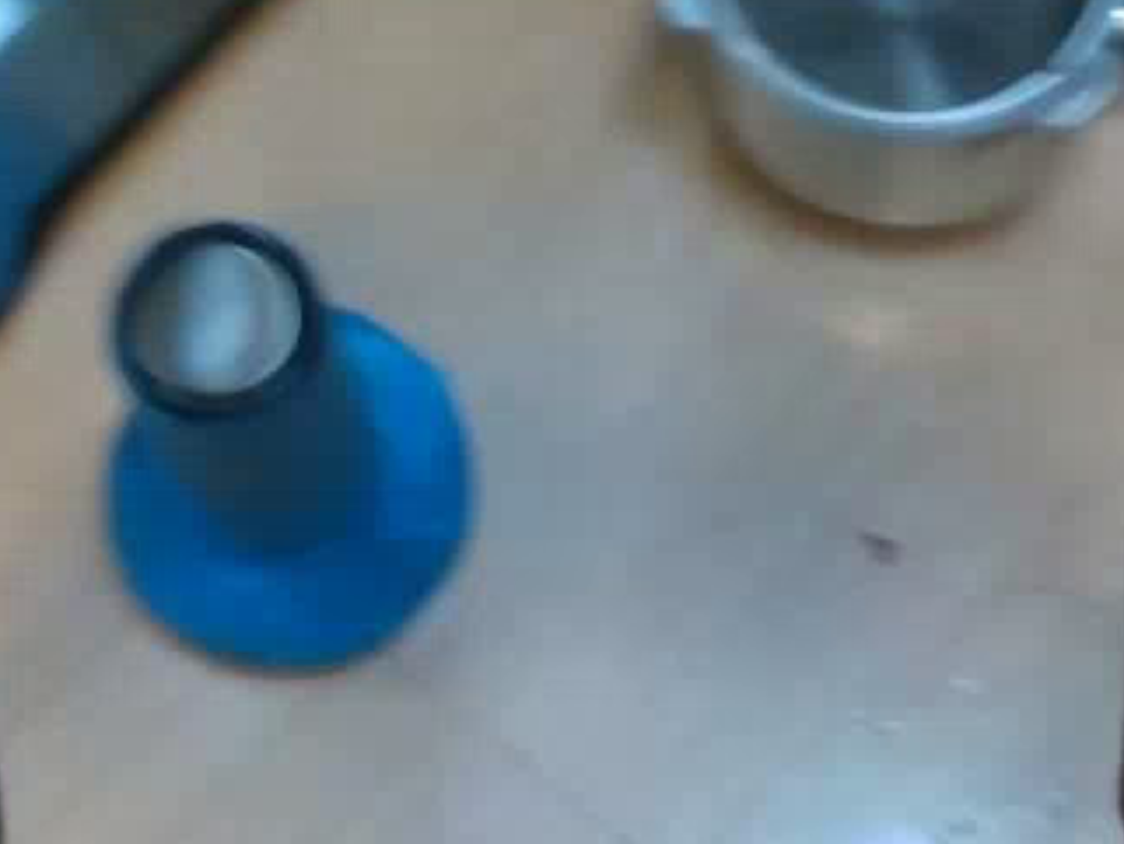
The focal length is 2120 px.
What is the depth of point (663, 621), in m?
0.291
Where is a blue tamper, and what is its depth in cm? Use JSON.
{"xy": [288, 488], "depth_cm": 25.6}
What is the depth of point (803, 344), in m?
0.308
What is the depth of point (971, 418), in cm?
30.2
